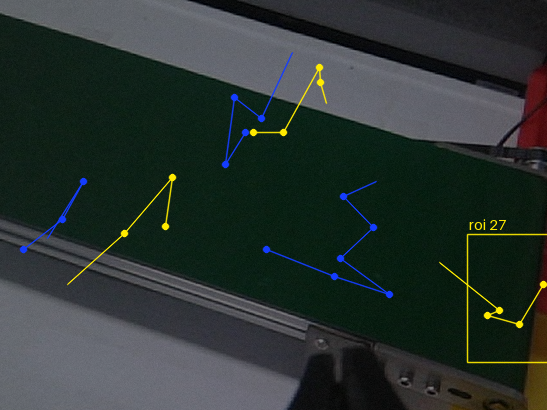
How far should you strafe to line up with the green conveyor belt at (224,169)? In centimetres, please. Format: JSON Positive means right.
{"right_cm": -7.0}
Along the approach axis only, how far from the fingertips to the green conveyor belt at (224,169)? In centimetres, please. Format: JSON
{"result_cm": 26.2}
